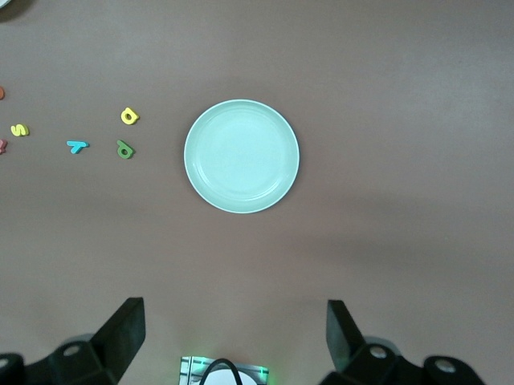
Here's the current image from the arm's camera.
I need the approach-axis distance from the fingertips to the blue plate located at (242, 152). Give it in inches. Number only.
15.9
